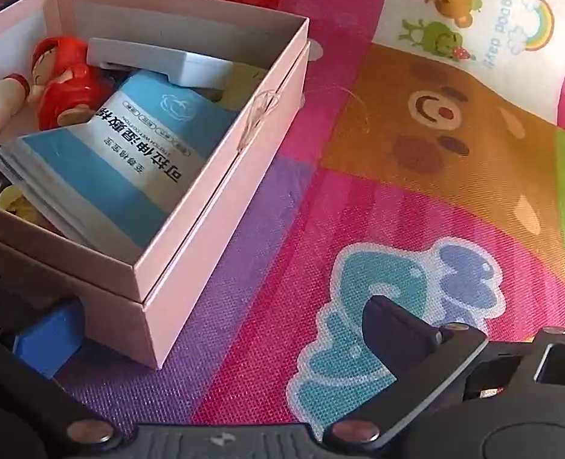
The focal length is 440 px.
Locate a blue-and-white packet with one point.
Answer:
(144, 153)

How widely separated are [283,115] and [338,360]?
0.140m

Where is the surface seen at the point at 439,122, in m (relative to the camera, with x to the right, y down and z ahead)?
(0.113, -0.073, 0.299)

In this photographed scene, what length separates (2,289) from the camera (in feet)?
0.579

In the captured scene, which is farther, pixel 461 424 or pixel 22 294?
pixel 22 294

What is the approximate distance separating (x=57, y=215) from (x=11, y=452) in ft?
0.428

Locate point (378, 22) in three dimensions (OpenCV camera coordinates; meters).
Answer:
(0.098, -0.197, 0.396)

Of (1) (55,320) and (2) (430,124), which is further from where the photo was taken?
(2) (430,124)

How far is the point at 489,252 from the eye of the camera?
230 mm

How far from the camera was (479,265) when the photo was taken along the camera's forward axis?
0.730ft

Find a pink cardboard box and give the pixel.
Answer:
[205, 267]

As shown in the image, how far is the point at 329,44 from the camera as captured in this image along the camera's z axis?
0.369 m

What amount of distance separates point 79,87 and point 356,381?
204mm

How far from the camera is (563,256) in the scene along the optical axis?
27.6 cm

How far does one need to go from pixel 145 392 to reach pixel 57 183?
0.092 m

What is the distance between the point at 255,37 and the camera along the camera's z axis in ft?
0.864

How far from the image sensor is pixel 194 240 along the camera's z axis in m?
0.147

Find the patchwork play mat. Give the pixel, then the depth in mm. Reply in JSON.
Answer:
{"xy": [428, 122], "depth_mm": 298}

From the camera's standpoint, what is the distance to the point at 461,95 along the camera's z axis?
0.334m

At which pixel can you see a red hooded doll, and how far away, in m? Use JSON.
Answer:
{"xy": [63, 81], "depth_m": 0.220}

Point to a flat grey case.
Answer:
[169, 63]

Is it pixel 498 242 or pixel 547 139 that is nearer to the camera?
pixel 498 242
